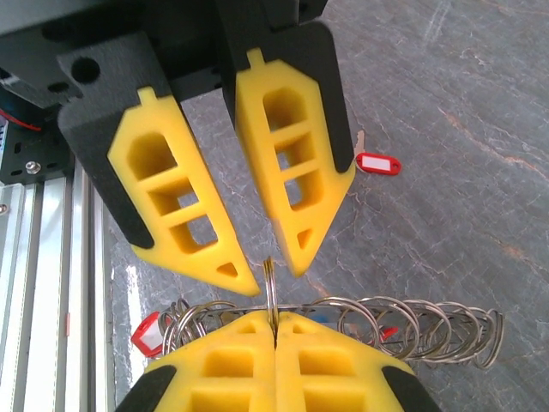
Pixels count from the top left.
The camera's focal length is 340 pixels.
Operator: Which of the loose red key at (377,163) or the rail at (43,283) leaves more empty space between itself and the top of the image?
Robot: the rail
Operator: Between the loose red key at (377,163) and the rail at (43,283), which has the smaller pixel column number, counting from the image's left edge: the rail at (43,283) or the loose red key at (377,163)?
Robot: the rail
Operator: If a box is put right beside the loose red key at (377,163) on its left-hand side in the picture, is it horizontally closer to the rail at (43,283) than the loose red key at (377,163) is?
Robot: yes
